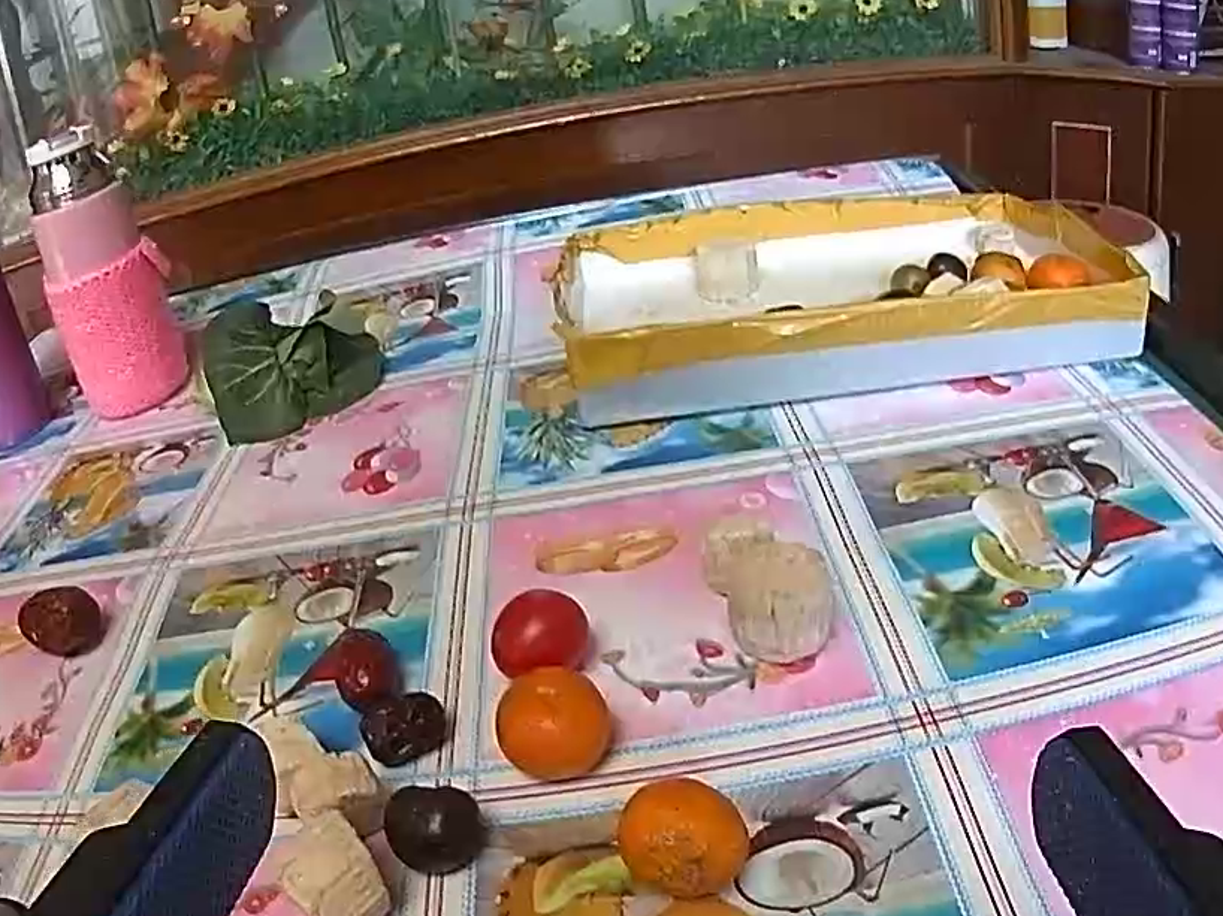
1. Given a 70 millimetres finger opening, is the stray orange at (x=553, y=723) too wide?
nope
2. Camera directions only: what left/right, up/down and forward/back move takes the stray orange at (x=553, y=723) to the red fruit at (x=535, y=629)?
left by 9 millimetres, up by 21 millimetres, forward by 33 millimetres
